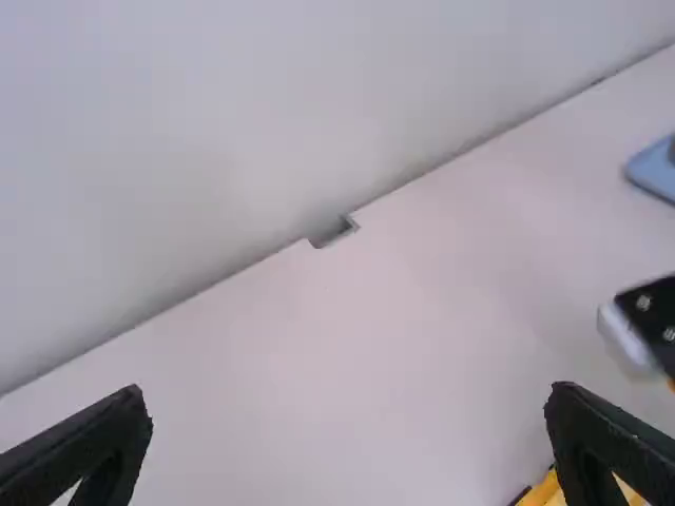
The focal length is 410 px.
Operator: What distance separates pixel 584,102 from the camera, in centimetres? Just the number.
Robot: 66.4
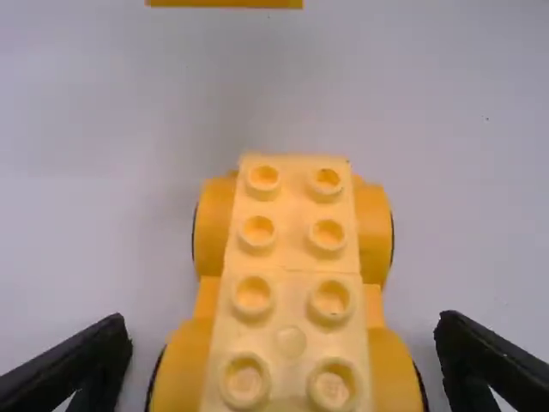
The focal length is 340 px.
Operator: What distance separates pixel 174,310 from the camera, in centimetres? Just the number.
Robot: 11.1
